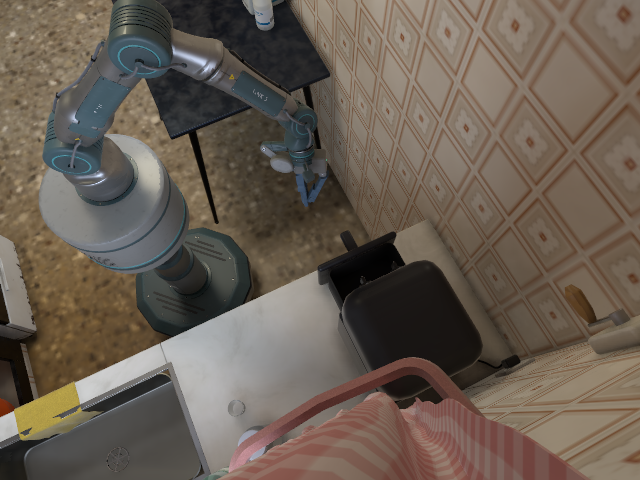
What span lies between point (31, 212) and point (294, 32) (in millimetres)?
1669

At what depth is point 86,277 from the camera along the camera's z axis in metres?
2.308

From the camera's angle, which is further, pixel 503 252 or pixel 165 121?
pixel 165 121

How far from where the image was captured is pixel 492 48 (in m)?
0.883

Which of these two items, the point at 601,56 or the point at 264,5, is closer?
the point at 601,56

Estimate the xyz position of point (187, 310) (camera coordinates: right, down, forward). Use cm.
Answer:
(-58.0, 30.9, 203.6)

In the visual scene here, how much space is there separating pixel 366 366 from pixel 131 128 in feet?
6.962

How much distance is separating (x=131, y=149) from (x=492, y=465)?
1331 millimetres

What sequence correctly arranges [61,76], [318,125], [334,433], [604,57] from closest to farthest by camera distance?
[334,433] → [604,57] → [318,125] → [61,76]

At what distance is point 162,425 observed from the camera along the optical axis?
1.458m

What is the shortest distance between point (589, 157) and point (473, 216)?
472 mm

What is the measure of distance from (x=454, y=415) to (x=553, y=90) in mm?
706

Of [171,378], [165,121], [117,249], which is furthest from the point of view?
[165,121]

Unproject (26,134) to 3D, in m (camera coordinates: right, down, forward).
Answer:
(-1.650, -0.593, 2.613)

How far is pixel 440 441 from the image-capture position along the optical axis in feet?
1.019

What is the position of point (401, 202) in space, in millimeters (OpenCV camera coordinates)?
(300, -138, 1710)

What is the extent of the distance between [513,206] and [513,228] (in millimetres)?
64

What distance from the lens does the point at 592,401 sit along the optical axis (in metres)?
0.477

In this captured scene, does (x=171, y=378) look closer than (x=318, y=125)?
Yes

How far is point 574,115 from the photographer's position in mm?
765

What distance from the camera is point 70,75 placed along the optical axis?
2.757 meters

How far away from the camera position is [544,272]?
1038 millimetres

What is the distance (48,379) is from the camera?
7.005 feet
